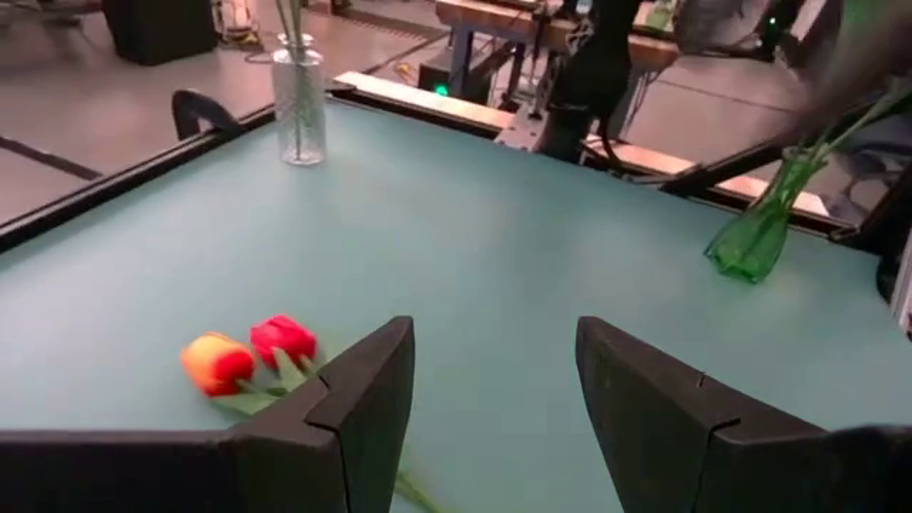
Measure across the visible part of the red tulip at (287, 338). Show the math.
Physical size ≈ 3.8 cm
Edge pixels: (254, 347), (312, 333)
Size in the image = √((312 - 254)² + (347 - 333)²) = 60 px
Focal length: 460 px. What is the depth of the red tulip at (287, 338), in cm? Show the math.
Distance from the camera = focal length · physical size / size in the image = 460 · 3.8 / 60 = 29.1 cm
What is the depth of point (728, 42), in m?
1.449
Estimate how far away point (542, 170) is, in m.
0.582
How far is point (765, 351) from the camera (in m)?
0.382
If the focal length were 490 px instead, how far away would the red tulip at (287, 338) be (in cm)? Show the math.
Distance from the camera = focal length · physical size / size in the image = 490 · 3.8 / 60 = 31.0 cm
